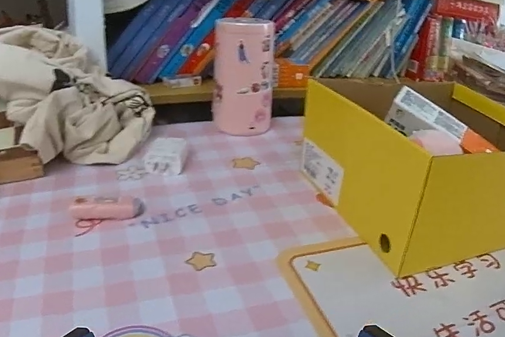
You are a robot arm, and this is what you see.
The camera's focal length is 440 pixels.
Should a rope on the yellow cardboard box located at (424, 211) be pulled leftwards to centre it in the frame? yes
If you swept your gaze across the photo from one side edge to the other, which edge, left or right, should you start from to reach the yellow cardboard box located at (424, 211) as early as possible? right
